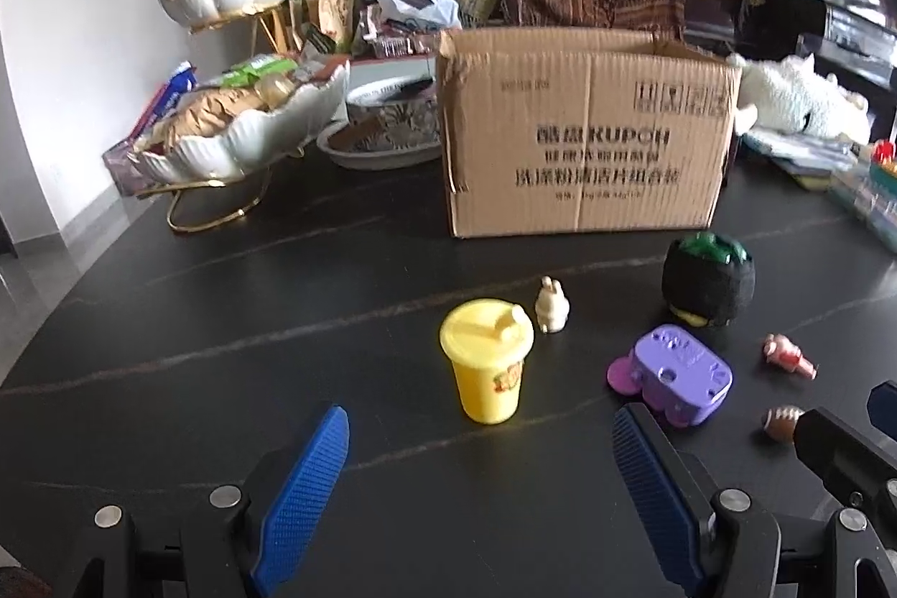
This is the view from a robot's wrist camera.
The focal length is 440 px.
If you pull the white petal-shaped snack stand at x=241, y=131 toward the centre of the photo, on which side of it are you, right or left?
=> Right
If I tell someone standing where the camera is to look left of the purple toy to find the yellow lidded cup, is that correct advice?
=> Yes
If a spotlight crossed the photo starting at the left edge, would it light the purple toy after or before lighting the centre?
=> After
